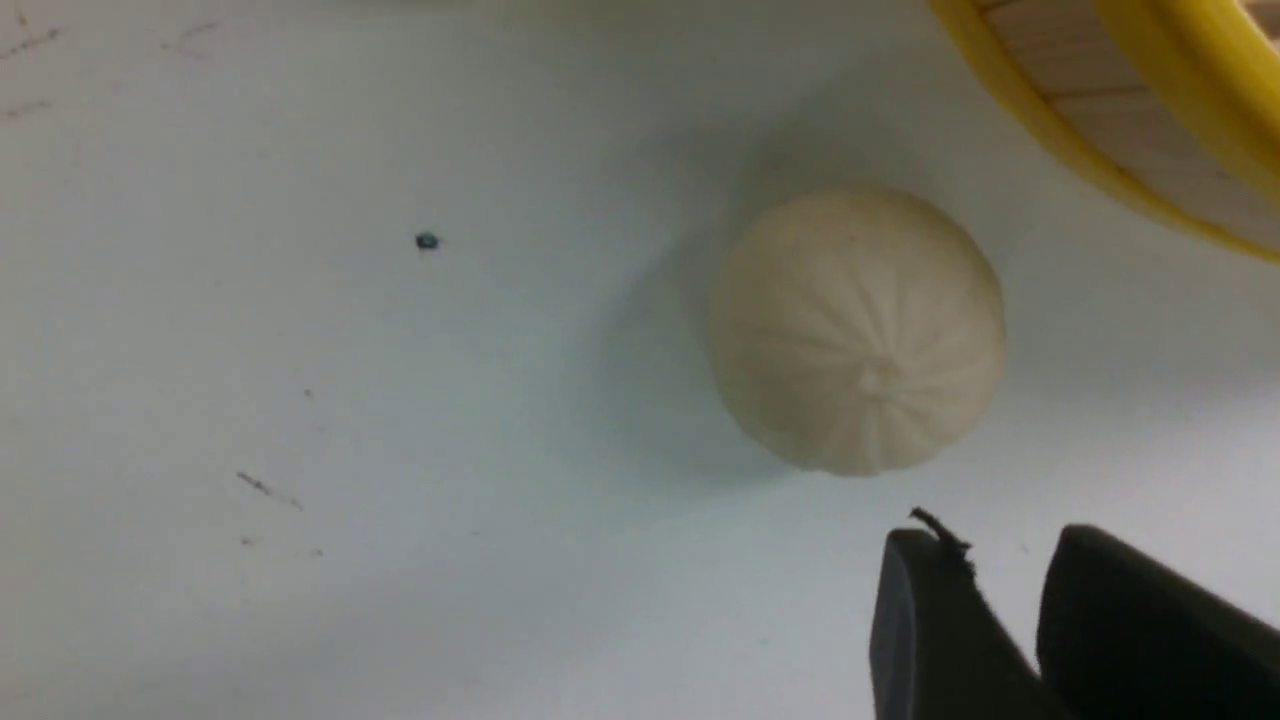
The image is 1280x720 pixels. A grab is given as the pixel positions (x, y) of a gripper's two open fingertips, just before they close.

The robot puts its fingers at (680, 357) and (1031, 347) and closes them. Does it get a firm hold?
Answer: Yes

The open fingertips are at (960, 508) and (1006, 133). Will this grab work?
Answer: No

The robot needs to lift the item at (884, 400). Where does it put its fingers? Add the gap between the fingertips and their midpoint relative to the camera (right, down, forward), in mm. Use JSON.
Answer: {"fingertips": [[838, 146], [858, 501]], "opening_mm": 69, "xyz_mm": [39, -7, 173]}

